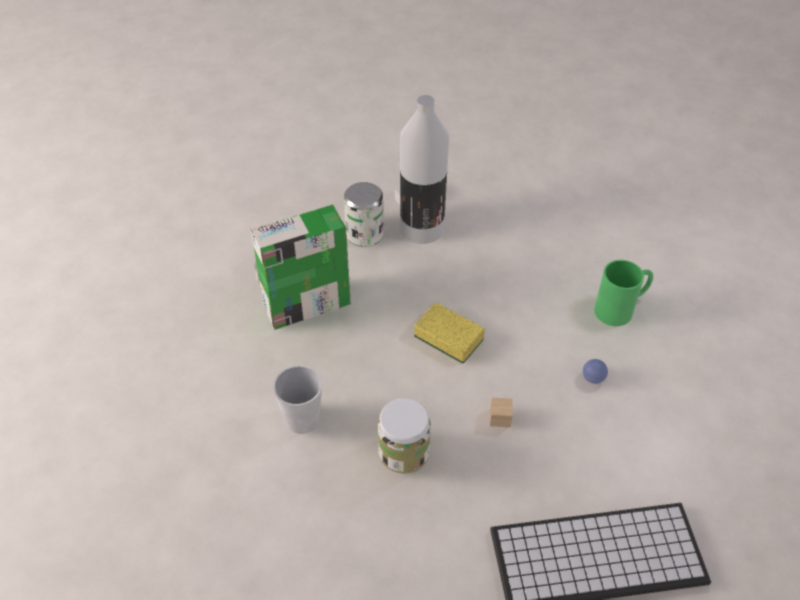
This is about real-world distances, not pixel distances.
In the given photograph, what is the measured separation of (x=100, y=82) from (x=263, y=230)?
85.1cm

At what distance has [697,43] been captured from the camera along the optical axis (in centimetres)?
223.6

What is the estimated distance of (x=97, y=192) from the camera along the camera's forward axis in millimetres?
1886

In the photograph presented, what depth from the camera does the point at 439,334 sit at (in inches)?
63.19

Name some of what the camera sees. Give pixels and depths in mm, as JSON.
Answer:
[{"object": "can", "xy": [364, 214], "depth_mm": 1715}, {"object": "sponge", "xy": [449, 332], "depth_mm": 1608}]

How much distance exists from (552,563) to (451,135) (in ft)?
3.289

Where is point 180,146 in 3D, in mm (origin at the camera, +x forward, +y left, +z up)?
(1981, 474, 331)

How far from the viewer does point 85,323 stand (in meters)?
1.661

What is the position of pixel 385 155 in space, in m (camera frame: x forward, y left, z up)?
(1.963, 0.031, 0.309)

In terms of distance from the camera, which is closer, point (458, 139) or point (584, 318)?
point (584, 318)

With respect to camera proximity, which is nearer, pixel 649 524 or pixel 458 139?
pixel 649 524

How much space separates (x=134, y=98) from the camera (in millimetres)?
2089

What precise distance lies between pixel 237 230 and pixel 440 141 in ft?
1.515

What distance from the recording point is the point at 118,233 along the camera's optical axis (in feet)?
5.936

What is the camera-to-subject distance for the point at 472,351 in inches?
63.59

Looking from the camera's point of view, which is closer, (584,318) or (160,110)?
(584,318)

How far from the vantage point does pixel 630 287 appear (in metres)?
1.661

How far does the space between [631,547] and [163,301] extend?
36.37 inches
